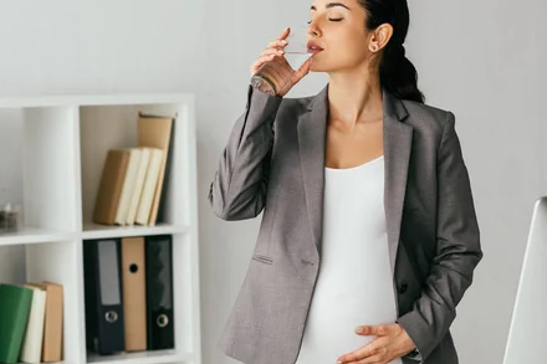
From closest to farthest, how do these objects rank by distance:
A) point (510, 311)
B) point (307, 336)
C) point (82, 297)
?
point (307, 336) < point (82, 297) < point (510, 311)

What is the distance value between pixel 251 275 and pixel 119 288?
911 mm

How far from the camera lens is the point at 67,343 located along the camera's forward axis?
10.4 ft

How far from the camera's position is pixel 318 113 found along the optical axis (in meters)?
2.45

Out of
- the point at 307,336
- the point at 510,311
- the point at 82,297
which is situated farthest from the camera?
the point at 510,311

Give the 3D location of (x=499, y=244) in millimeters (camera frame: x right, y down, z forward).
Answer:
(851, 235, 4292)

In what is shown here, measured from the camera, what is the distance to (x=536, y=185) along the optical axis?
4360 mm

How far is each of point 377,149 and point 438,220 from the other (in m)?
0.21

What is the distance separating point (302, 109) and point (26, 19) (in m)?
1.21

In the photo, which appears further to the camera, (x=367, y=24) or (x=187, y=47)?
(x=187, y=47)

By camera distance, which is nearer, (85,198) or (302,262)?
(302,262)

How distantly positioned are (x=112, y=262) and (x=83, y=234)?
15 cm

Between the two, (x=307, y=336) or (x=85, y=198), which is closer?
(x=307, y=336)

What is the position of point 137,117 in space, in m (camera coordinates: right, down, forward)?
(-0.42, -0.20, 3.50)

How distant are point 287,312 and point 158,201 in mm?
1043

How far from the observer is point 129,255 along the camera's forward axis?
3.25 metres

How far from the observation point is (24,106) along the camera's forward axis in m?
3.00

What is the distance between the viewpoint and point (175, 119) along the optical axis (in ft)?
10.8

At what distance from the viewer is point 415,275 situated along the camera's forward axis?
7.92ft

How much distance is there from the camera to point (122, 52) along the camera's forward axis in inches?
138

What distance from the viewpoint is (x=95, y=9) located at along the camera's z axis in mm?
3453

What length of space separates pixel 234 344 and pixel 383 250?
37 cm

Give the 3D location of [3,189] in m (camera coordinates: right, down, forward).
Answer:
(-0.80, 0.02, 3.33)
